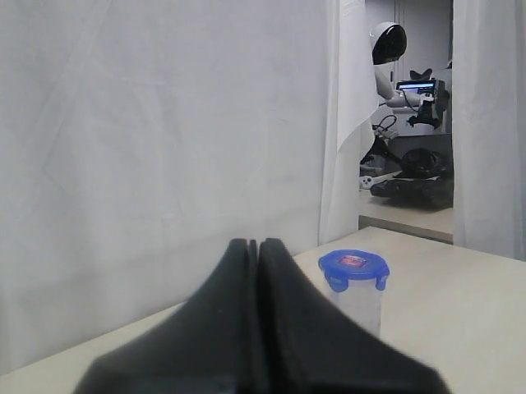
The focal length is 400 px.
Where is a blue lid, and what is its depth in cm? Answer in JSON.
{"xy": [342, 266], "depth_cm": 52.8}
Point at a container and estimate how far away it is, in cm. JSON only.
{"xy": [357, 274], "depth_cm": 50.8}
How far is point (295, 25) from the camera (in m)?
0.901
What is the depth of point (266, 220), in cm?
95.1
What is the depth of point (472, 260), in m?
0.938
